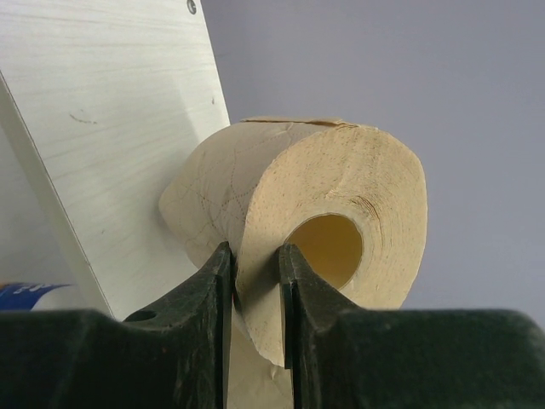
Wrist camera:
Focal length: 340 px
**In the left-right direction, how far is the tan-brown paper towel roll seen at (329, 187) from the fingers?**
right: 3 cm

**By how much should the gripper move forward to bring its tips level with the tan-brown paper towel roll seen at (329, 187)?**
1 cm

